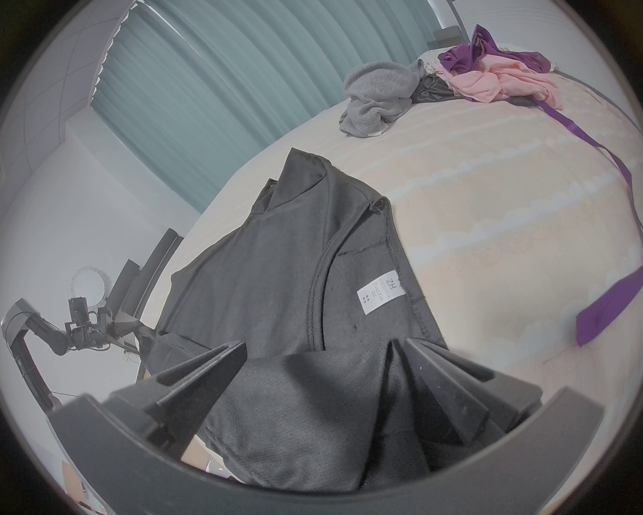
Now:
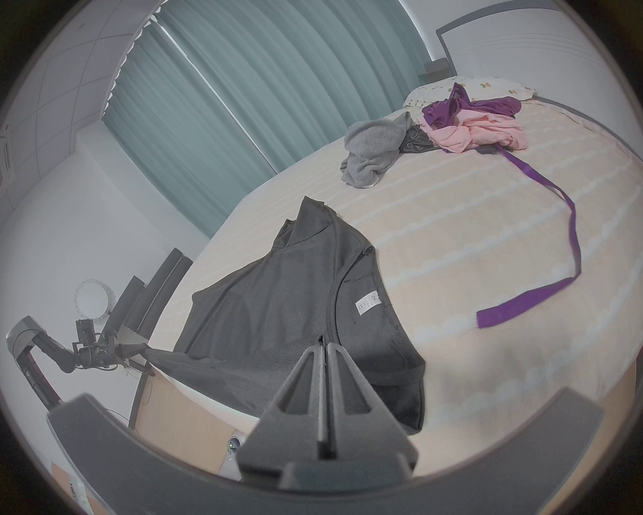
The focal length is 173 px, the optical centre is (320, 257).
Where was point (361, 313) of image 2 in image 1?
[367, 310]
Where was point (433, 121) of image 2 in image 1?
[453, 66]
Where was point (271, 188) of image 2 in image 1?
[264, 157]
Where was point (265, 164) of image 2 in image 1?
[260, 134]
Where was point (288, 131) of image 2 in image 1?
[285, 98]
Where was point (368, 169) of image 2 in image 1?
[375, 111]
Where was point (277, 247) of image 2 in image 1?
[256, 213]
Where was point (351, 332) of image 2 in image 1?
[348, 343]
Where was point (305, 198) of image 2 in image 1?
[292, 150]
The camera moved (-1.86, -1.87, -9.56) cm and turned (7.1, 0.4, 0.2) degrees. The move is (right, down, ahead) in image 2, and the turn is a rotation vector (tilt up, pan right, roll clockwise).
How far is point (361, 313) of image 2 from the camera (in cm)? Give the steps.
Same point in image 1: (367, 310)
Lens distortion: small
With the camera's turn undone = (367, 310) rotated by (-7.1, -0.4, -0.2) degrees = (368, 334)
Parallax in y = 334 − 313 = 21 px
Pixels from centre = 334 − 257 = 77 px
Depth = (focal length × move down − pixels from centre × move ahead) / parallax = (173 × (-1.87) − 77 × (-9.56)) / 21 = (-323.51 − (-736.12)) / 21 = 412.61 / 21 = 19.6 cm
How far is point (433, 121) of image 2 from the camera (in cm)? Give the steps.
Same point in image 1: (453, 66)
Lens distortion: too large to triangulate
Depth by eye ≈ 30.0 cm
